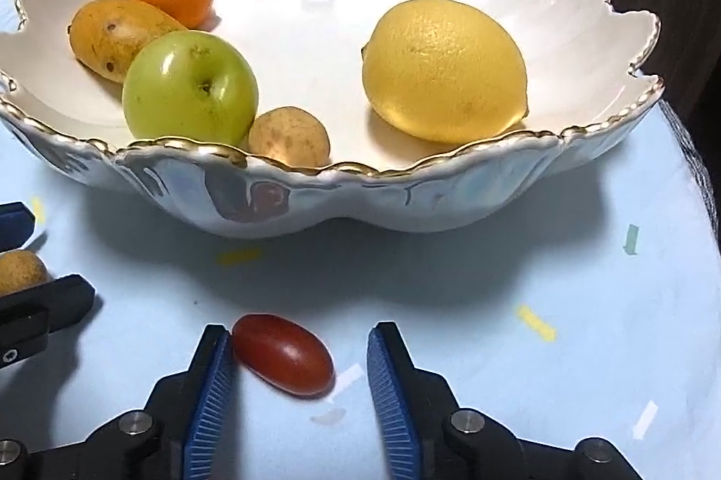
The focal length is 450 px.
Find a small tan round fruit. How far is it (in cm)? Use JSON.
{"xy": [288, 137], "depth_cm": 14.4}
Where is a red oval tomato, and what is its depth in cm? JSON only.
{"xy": [283, 355], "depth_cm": 11.4}
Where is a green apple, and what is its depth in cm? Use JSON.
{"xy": [191, 89], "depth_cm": 13.5}
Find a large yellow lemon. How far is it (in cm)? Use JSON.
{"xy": [442, 70], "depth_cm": 13.2}
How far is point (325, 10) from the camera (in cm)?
24.5
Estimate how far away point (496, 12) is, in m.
0.209
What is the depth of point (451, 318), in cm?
12.9
